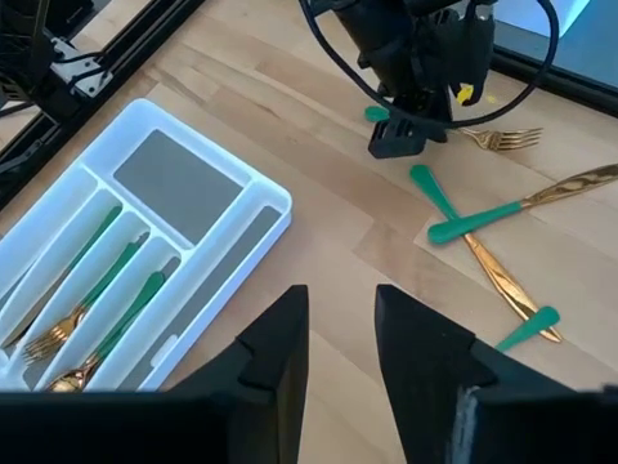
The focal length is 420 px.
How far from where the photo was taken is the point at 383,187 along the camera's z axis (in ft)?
1.61

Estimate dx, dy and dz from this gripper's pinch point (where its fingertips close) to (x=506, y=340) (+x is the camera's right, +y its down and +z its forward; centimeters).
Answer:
(17.7, 8.4, 28.5)

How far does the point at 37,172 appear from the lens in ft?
2.14

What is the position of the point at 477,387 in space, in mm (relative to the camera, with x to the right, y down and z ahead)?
(23, 22, 58)

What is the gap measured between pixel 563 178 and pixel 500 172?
0.205 feet

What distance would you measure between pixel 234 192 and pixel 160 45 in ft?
1.15

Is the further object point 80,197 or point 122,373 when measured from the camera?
point 80,197

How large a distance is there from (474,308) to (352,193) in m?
0.19

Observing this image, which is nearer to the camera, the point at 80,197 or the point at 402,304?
the point at 402,304

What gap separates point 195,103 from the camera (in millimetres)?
626

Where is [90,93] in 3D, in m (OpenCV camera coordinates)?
(-0.347, -0.220, 0.660)

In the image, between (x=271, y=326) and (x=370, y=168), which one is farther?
(x=370, y=168)

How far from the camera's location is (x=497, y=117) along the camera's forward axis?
1.499 ft

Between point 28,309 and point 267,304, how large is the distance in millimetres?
322

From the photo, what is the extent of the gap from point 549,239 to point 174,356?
0.41 m

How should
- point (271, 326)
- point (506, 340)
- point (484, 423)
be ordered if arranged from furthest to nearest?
1. point (506, 340)
2. point (271, 326)
3. point (484, 423)

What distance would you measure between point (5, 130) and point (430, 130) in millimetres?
713

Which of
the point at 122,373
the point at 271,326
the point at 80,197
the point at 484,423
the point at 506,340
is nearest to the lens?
the point at 484,423

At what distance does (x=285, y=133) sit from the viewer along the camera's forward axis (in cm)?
56.0

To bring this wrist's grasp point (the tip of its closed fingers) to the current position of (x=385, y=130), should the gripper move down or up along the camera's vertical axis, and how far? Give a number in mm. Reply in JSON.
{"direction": "up", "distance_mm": 120}

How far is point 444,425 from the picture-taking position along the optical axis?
6.7 cm

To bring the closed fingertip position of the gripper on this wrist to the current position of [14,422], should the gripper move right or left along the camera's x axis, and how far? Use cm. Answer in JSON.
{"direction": "left", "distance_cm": 3.5}

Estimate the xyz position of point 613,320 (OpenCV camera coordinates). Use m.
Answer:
(0.280, 0.081, 0.380)

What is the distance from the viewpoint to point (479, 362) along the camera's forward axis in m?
0.06

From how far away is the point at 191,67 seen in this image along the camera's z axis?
2.166 ft

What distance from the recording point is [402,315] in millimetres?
86

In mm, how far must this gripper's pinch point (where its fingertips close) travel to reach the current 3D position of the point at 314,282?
360
